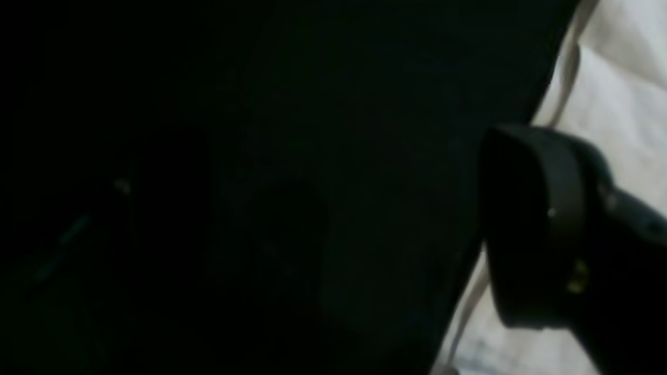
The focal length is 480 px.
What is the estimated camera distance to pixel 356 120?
0.662ft

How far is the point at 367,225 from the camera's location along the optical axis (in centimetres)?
19.9

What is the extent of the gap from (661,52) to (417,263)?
146 millimetres

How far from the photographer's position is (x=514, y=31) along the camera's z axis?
0.671 ft

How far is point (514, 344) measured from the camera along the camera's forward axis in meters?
0.197

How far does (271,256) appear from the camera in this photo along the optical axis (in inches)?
7.78

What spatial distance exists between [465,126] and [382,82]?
40mm

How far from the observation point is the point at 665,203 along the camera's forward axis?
0.203m

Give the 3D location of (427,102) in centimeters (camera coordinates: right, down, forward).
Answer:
(4.0, -3.7, 20.3)

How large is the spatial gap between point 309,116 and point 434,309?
0.315ft

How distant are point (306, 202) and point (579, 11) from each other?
0.483 ft

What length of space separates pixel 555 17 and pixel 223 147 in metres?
0.156

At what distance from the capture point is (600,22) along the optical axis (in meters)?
0.205

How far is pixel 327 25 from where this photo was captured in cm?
20.4

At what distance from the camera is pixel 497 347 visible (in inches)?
7.72

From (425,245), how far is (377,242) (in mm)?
20

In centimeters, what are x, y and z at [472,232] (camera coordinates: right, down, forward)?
(5.9, 1.9, 20.0)

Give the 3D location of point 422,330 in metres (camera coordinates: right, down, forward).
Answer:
(0.037, 0.059, 0.196)
